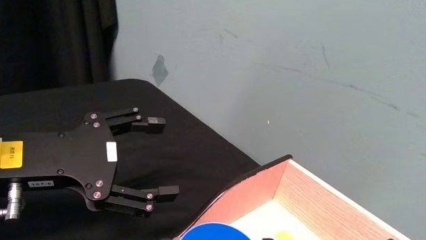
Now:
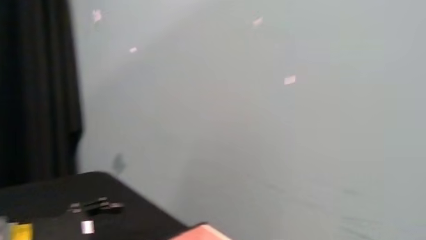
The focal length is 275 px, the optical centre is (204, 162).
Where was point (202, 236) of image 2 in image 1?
[284, 176]
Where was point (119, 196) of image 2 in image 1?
[159, 110]
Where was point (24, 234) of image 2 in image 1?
[13, 158]
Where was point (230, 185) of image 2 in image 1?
[318, 102]
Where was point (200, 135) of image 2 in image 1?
[280, 22]
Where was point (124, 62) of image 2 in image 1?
out of view
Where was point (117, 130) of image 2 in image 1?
[157, 22]
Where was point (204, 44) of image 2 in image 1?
out of view
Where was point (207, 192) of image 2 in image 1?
[280, 110]
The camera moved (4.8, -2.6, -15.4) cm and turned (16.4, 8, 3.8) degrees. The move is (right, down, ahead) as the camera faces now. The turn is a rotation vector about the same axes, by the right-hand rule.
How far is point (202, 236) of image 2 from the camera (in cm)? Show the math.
Match in image 1: (284, 176)
Lens distortion: small
With the camera's turn undone = (284, 176) rotated by (-16.4, -8, -3.8) degrees = (250, 252)
Disparity in x = 250 - 202 = 48 px
Pixels from centre = 250 - 204 = 46 px
Depth = (focal length * move right - pixels from centre * move ahead) / disparity = (275 * 4.8 - 46 * (-15.4)) / 48 = (1320 - (-708.4)) / 48 = 2028.4 / 48 = 42.3 cm
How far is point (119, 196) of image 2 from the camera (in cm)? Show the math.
Match in image 1: (159, 110)
Lens distortion: small
With the camera's turn undone = (159, 110) rotated by (-16.4, -8, -3.8) degrees = (118, 194)
Disparity in y = 194 - 196 = -2 px, too small to triangulate
Depth by eye ~ 74.1 cm
